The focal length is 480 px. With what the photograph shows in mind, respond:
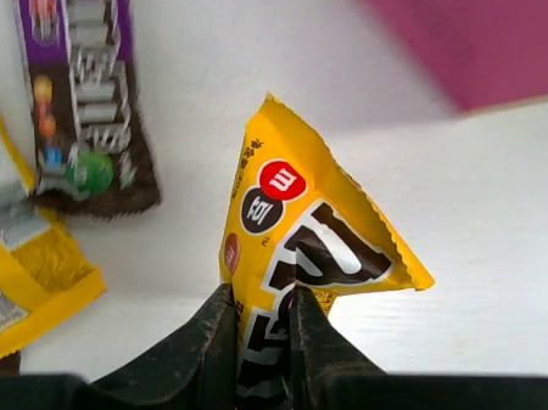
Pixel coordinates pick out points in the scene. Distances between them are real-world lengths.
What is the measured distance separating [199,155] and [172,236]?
0.05m

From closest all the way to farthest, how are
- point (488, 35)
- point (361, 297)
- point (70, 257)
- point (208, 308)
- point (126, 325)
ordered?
point (208, 308)
point (488, 35)
point (70, 257)
point (126, 325)
point (361, 297)

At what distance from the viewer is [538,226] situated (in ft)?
1.04

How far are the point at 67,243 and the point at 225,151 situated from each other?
95 millimetres

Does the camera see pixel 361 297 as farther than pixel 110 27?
Yes

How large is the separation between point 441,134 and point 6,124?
24.2cm

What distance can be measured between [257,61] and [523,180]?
18.8cm

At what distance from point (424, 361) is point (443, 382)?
0.985 feet

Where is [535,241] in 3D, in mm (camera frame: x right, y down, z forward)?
(176, 25, 316)

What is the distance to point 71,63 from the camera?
23.0cm

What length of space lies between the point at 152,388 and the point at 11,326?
185 mm

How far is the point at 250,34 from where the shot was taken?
0.27 m

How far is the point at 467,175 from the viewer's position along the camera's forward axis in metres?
0.30

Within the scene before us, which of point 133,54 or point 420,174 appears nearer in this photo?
point 133,54

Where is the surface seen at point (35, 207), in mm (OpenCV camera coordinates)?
(-115, 1, 233)

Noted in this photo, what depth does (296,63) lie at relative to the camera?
0.897 ft

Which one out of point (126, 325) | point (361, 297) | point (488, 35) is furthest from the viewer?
point (361, 297)

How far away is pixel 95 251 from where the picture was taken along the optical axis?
256 millimetres

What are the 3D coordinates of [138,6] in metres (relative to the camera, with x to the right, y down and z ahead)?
(-0.069, -0.101, 0.254)

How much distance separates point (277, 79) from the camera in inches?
10.69

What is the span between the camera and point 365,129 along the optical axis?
28.5cm

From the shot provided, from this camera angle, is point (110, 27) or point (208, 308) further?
point (110, 27)

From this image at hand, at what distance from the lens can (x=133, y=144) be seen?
235 mm
